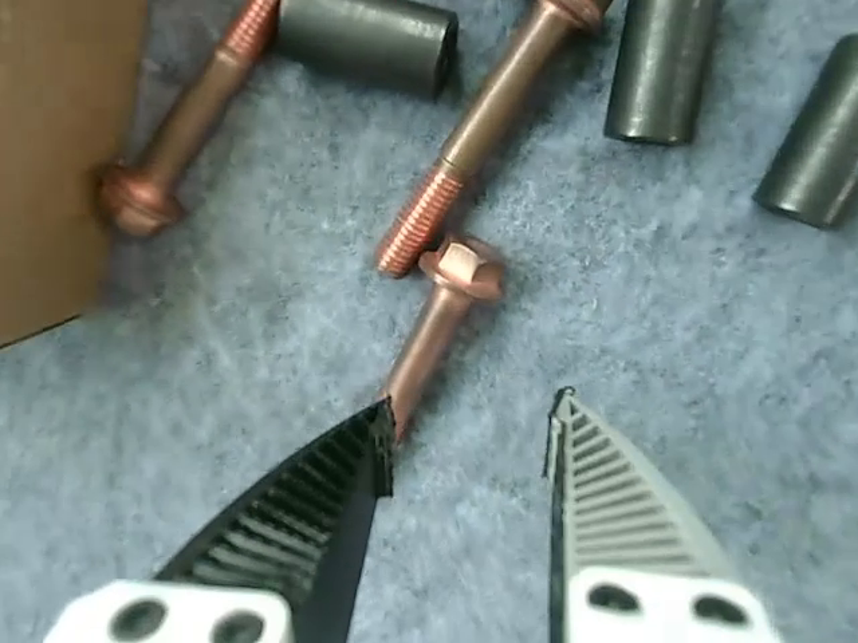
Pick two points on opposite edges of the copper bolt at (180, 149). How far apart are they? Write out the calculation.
Physical size ≈ 5.1 cm
Endpoints: (117, 225), (262, 51)
Size in the image = sqrt((262 - 117)^2 + (225 - 51)^2) = 226 px
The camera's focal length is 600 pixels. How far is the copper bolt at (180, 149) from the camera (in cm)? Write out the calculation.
Depth = focal length * physical size / size in the image = 600 * 5.1 / 226 = 13.5 cm
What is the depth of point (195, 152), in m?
0.14
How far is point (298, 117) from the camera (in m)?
0.14
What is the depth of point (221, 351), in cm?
15.8
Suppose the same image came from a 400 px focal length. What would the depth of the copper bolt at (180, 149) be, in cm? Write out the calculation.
Depth = focal length * physical size / size in the image = 400 * 5.1 / 226 = 9.0 cm
